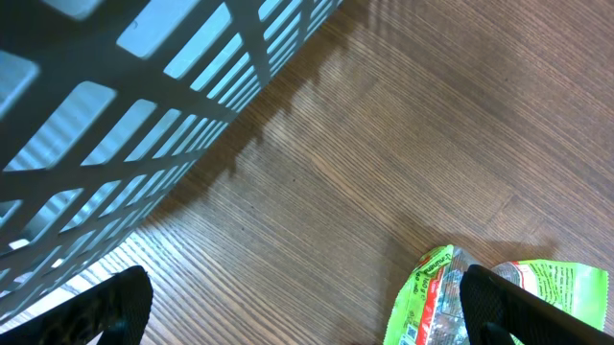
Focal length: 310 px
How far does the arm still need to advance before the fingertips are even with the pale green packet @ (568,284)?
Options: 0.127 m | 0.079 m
0.127 m
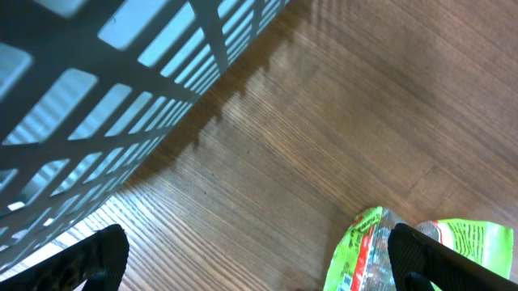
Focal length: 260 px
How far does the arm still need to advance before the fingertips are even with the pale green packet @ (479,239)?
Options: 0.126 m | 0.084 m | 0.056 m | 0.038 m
0.126 m
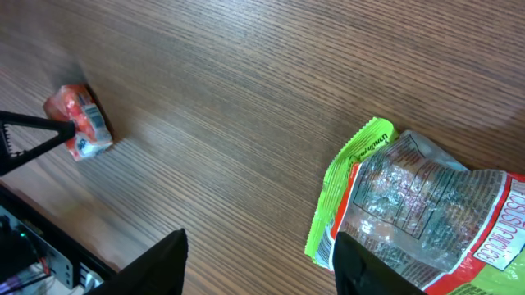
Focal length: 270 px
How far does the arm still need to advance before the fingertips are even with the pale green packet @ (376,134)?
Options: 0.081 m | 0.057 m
0.081 m
